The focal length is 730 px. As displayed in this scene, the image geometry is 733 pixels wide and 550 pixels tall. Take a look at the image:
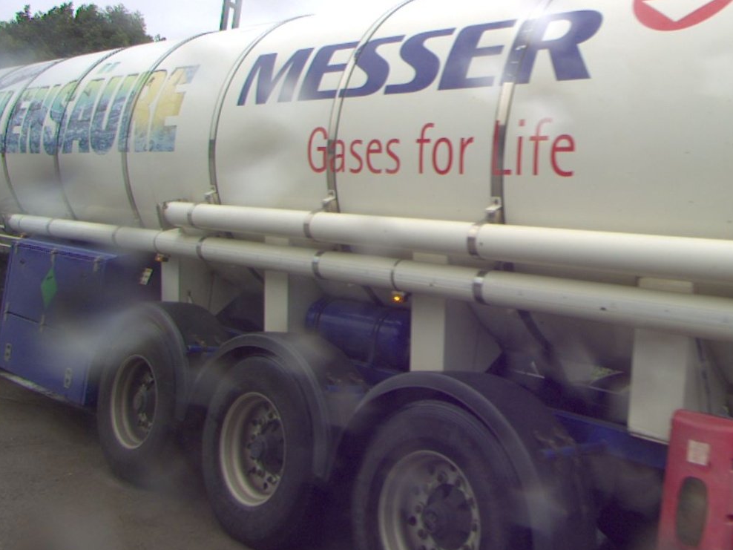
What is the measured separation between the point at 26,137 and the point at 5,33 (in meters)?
30.3

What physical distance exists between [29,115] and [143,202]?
7.45 ft

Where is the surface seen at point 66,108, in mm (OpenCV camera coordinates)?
(-2473, -1341, 6747)

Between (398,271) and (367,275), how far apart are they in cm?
20

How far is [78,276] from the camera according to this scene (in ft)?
19.8

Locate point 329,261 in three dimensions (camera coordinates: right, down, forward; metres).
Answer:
(-0.19, -0.07, 4.11)

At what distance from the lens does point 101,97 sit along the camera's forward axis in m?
6.36

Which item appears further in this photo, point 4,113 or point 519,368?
point 4,113

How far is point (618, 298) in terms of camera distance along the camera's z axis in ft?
8.75

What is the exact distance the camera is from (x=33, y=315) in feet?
21.5

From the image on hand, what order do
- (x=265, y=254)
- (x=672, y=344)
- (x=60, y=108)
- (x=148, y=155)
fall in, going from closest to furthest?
1. (x=672, y=344)
2. (x=265, y=254)
3. (x=148, y=155)
4. (x=60, y=108)

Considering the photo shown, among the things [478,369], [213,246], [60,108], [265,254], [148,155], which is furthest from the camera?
[60,108]

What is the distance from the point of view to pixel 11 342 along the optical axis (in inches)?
266

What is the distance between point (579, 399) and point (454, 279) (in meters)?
1.70

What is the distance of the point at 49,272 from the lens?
6.39 metres

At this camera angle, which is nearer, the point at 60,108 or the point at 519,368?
the point at 519,368

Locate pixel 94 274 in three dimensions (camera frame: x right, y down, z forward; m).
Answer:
(-1.96, 0.00, 5.87)

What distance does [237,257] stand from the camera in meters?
4.71

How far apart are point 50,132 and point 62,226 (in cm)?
90

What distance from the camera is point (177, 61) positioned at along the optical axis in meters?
5.71

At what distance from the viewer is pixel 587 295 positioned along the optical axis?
2.79 metres

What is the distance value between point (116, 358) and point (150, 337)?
28 centimetres

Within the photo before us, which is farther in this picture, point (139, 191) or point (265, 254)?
point (139, 191)
